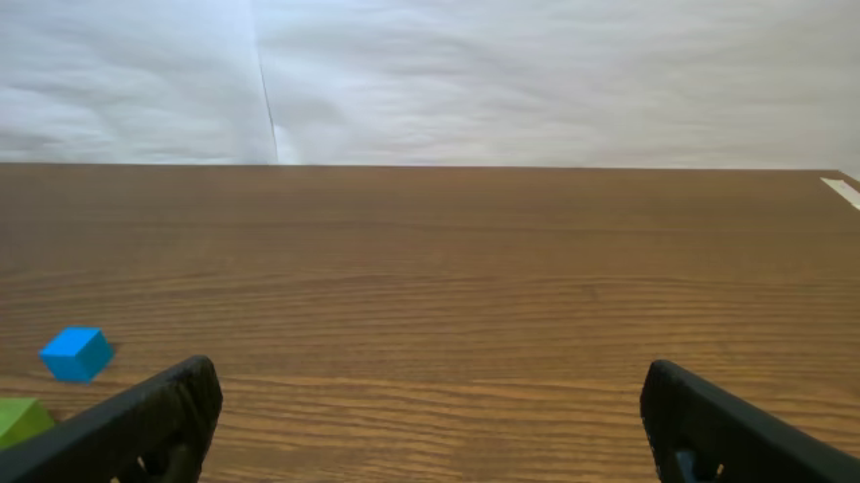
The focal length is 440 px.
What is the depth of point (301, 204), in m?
0.538
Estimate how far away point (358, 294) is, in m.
0.395
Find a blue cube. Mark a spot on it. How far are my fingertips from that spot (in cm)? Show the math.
Where the fingertips would meet: pixel (429, 381), depth ≈ 9.9 cm
Blue cube: pixel (74, 353), depth ≈ 29.9 cm
Forward = object depth - fingertip depth = 29.9 - 9.9 = 20.0 cm
Right of the fingertips ≈ -24.3 cm
Down from the fingertips ≈ 4.3 cm
Total distance = sqrt(forward^2 + right^2 + down^2) = sqrt(20.0^2 + (-24.3)^2 + 4.3^2) = 31.8 cm
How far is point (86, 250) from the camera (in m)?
0.454
